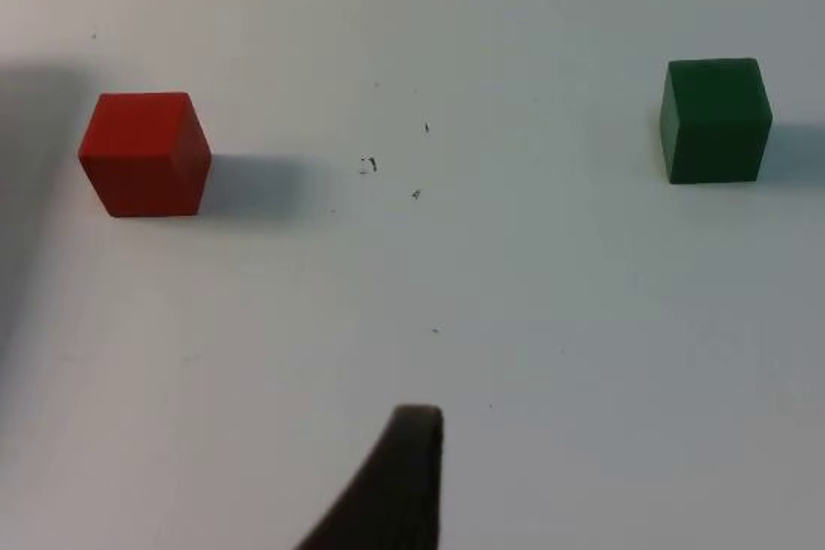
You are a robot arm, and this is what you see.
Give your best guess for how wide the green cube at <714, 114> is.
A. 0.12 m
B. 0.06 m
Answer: B.
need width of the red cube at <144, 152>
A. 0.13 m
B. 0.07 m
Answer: B.
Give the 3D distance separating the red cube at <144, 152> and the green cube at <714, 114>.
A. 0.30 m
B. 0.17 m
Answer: A.
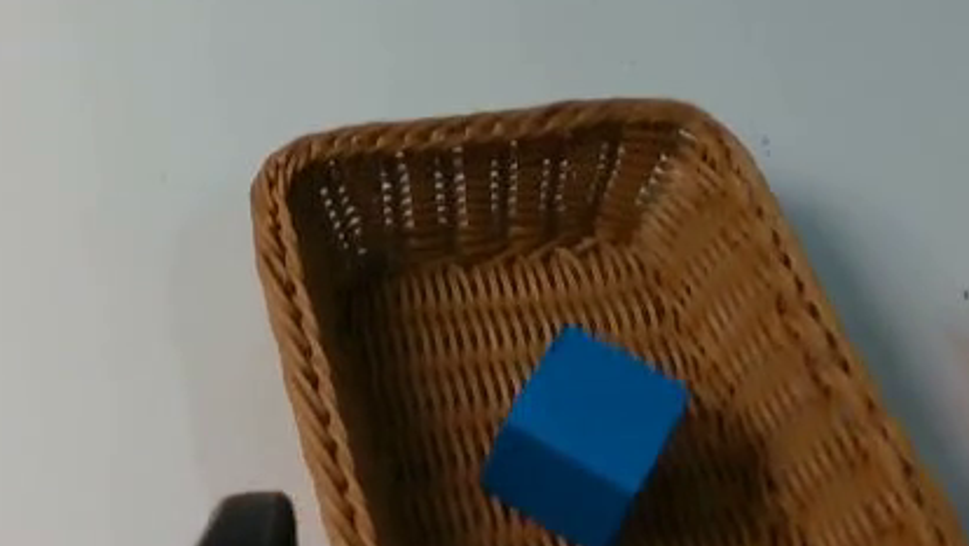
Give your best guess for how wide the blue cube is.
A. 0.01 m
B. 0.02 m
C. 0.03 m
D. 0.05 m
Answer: D.
